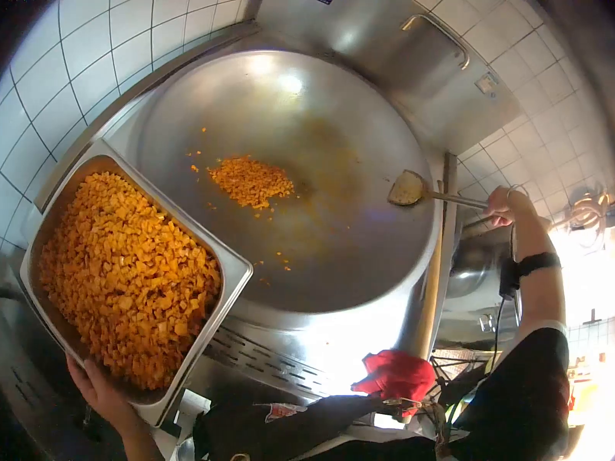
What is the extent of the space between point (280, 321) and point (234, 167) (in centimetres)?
47.2

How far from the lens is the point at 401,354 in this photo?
1.584 ft

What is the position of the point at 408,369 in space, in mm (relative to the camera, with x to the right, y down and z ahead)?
(233, 325, 446)

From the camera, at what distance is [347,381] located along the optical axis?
461 millimetres

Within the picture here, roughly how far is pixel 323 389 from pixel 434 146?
1.007 metres

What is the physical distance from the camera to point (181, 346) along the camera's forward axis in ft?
0.780

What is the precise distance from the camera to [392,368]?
464 mm

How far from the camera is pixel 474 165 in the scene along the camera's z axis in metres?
0.925

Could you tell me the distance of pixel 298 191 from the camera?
795 mm

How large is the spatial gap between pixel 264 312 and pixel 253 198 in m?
0.369

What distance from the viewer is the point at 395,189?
2.446 feet

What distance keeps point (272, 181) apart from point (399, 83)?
826 mm

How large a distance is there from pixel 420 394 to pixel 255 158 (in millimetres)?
851

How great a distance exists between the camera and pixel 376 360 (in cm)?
49.1

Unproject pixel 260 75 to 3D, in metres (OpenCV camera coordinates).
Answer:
(-0.172, -0.543, 0.685)

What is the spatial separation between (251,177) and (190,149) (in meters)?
0.212

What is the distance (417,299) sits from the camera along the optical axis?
0.584m

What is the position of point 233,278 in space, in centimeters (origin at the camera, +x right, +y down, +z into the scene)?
(-8.2, 5.3, 24.9)
